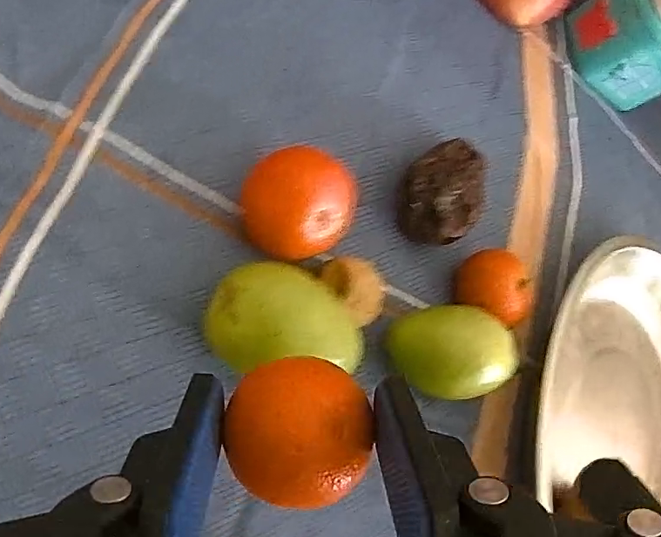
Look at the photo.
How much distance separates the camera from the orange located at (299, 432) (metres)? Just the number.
0.10
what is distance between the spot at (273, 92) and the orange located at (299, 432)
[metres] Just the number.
0.15
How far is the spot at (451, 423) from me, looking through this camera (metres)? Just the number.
0.22
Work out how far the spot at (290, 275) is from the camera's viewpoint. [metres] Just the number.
0.16
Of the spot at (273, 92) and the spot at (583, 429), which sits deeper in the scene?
spot at (583, 429)
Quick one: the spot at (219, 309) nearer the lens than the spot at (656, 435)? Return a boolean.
True
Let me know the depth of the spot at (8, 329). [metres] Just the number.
0.14
